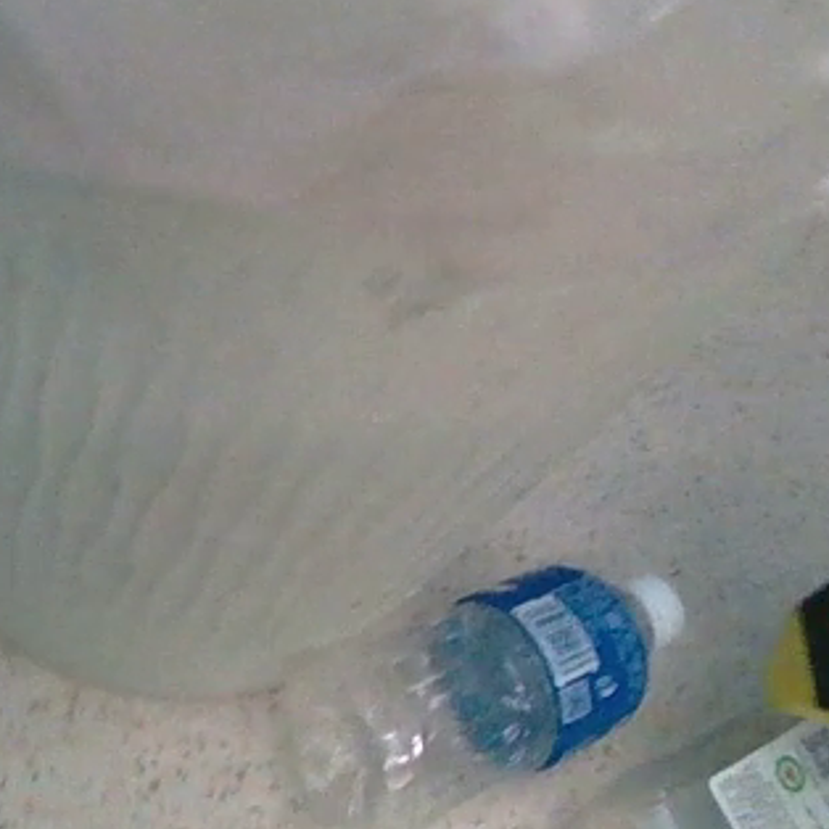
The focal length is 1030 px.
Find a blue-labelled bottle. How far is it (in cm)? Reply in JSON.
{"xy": [484, 690], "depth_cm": 34.0}
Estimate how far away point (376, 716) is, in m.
0.328
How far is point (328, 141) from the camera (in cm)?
13.7
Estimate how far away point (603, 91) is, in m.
0.132
